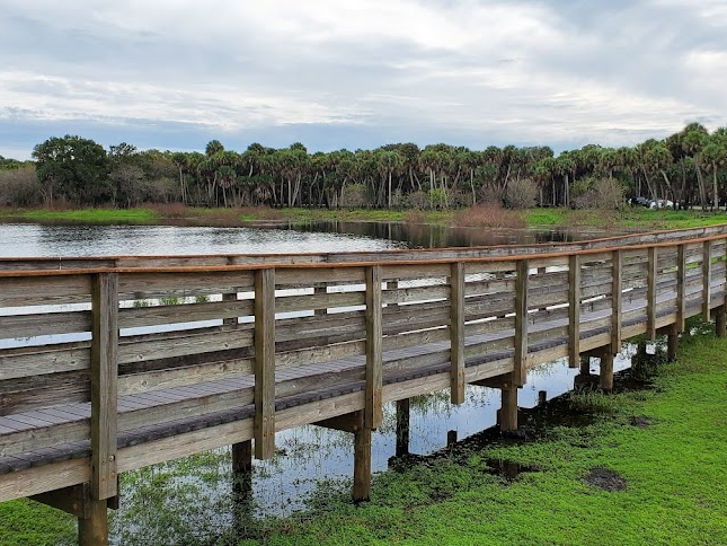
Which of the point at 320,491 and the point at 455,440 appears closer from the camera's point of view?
the point at 320,491

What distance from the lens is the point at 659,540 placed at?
6734mm

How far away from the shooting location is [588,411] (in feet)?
35.9

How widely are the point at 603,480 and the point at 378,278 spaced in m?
3.18

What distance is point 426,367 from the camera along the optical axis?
28.7 feet

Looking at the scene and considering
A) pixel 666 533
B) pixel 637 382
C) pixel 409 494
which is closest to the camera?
pixel 666 533

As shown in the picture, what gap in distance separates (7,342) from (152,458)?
10412mm

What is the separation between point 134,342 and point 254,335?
117 cm

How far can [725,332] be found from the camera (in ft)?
51.7

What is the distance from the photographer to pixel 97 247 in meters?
42.3

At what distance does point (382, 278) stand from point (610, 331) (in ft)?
17.6

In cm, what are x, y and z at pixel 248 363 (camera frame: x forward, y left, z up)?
(670, 97, -76)

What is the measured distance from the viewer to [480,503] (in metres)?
7.69

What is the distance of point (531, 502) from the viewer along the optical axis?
7.62 meters

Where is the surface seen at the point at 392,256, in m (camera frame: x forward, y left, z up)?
(14.15, -0.52, 0.29)

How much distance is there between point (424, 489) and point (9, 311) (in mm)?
13055

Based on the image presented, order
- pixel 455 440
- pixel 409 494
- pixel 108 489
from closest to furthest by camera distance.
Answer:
pixel 108 489 → pixel 409 494 → pixel 455 440

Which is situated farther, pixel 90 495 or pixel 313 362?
pixel 313 362

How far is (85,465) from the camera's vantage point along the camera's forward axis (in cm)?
557

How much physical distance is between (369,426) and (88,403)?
2.95 meters

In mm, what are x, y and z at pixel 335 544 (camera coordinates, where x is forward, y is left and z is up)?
(6853, 242, -2329)

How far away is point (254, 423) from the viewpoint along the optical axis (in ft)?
22.2
